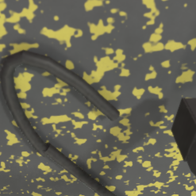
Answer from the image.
is pixel (159, 111) nearer to camera compared to pixel (71, 75)
Answer: Nope
How much larger is the depth of pixel (28, 146) than that of pixel (9, 97)? Tell me briefly.
Answer: Estimated 28 millimeters.
Estimate the real-world distance between pixel (101, 133) and pixel (92, 127). Answer in a sentence.
Answer: The distance is about 6 millimeters.
Compute the depth of pixel (92, 127) in camera coordinates. Tell me briefly.
Answer: Approximately 141 millimeters.
